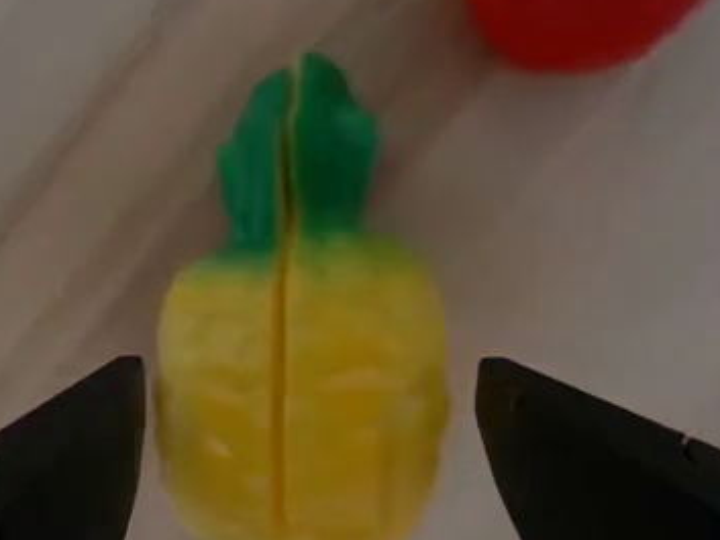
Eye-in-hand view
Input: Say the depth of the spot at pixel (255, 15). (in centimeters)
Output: 11.7 cm
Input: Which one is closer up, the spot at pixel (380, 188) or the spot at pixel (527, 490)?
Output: the spot at pixel (527, 490)
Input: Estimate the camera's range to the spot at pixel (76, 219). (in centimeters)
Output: 12.0 cm
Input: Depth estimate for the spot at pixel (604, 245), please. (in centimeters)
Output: 13.8 cm
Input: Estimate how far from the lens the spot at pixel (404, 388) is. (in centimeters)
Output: 9.3 cm
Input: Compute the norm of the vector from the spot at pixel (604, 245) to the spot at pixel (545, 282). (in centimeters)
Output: 1.3 cm
